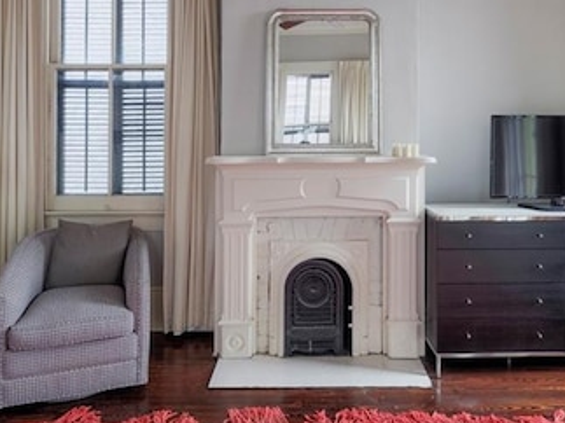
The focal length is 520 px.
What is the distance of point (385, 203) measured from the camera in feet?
10.5

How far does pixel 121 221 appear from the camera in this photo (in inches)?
146

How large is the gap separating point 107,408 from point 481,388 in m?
1.99

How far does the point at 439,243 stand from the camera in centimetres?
305

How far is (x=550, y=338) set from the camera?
3084 millimetres

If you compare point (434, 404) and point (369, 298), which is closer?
point (434, 404)

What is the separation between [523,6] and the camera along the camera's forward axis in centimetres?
352

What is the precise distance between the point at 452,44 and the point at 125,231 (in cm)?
259

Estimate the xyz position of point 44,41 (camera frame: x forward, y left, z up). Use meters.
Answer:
(3.61, 1.69, 1.22)

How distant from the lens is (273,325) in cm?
335

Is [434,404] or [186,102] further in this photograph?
[186,102]

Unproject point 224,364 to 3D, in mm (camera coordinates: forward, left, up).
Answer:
(3227, 345, -907)

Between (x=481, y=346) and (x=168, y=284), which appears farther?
(x=168, y=284)

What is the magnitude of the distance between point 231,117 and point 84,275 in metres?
1.33

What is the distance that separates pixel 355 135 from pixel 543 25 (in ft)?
5.36

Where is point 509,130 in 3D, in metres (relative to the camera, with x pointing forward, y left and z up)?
(3.23, -1.45, 0.52)

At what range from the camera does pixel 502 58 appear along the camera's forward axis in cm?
357

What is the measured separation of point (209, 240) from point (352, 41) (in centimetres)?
166

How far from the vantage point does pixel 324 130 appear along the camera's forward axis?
3.27 meters

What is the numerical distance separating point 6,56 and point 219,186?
1778 mm

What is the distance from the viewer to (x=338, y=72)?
10.6 ft
